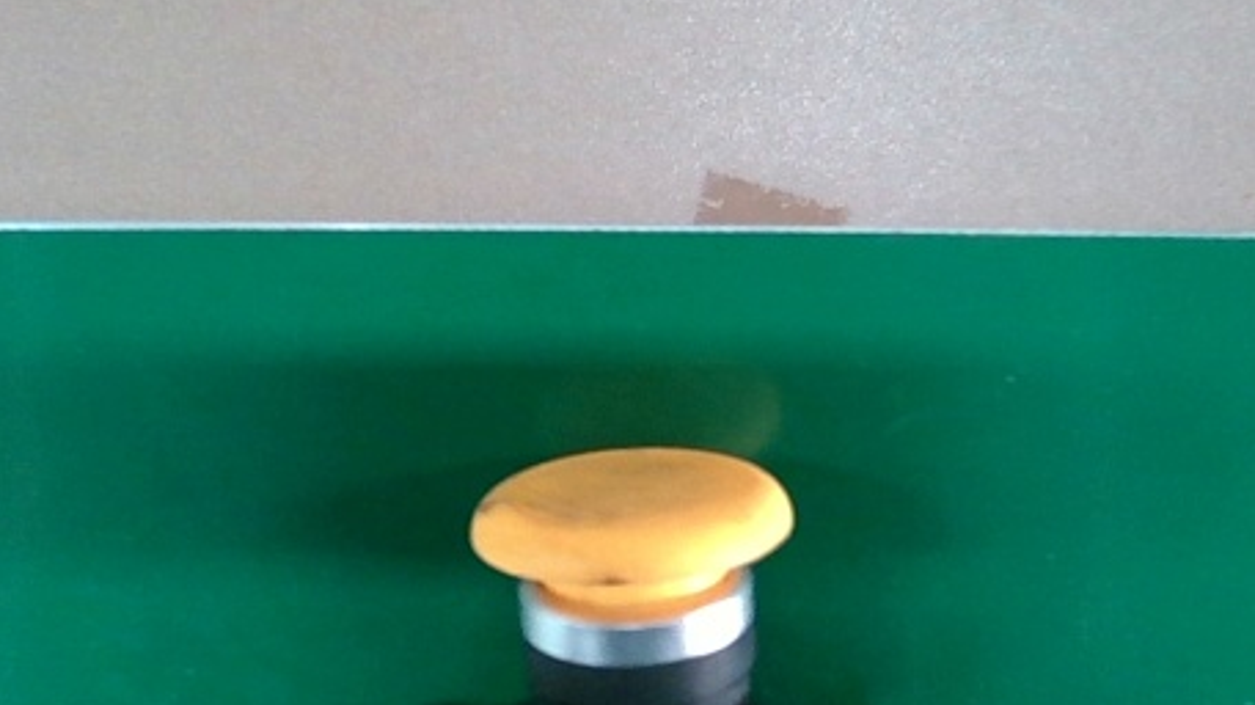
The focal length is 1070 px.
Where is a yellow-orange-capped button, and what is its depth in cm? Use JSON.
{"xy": [626, 535], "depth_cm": 12.3}
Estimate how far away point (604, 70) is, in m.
0.211
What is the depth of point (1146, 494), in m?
0.147
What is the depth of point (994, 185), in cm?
21.3
